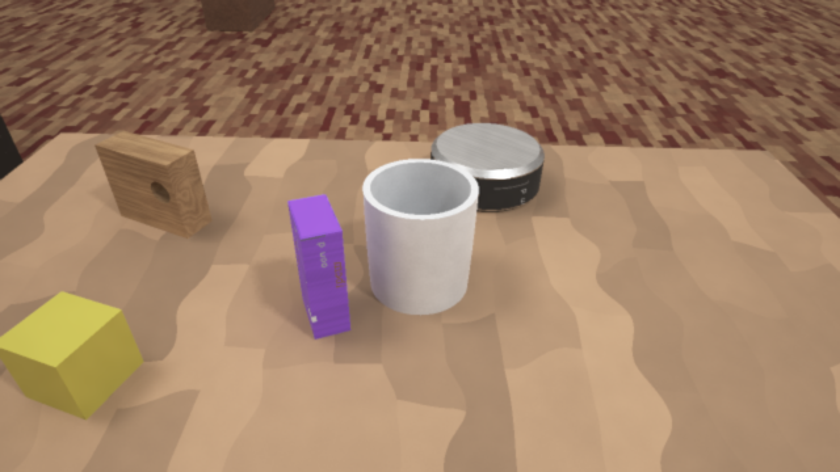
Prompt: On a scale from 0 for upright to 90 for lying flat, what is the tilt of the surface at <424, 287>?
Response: Around 2 deg.

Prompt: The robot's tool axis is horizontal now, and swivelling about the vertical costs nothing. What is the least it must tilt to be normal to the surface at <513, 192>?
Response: Around 0 deg.

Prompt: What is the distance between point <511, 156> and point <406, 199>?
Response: Around 10.3 centimetres.

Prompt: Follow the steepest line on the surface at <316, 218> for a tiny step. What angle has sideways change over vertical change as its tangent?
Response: Around 90 deg.

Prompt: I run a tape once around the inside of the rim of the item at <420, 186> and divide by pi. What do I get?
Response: Around 5.5 centimetres.

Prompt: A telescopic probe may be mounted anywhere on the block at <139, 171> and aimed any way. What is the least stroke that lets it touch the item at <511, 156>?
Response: Around 16.1 centimetres.

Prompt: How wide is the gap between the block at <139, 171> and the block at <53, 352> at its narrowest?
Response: Around 9.6 centimetres.

